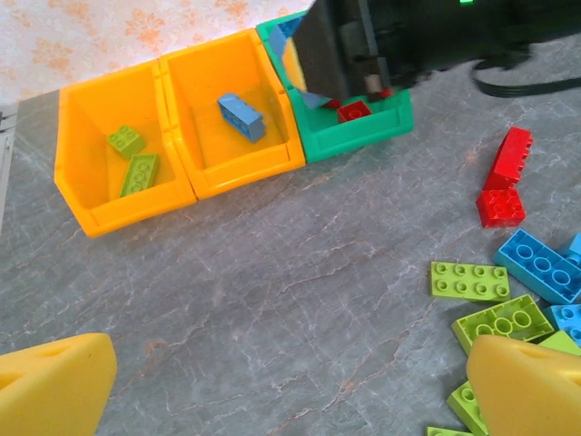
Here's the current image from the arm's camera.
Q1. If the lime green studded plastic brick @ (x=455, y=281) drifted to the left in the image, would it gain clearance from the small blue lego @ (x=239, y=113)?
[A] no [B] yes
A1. [A]

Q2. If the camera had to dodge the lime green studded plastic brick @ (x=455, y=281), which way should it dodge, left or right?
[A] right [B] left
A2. [B]

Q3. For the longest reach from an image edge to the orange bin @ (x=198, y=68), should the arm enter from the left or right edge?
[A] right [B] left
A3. [A]

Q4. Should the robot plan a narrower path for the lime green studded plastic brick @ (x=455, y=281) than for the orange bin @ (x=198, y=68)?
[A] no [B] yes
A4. [B]

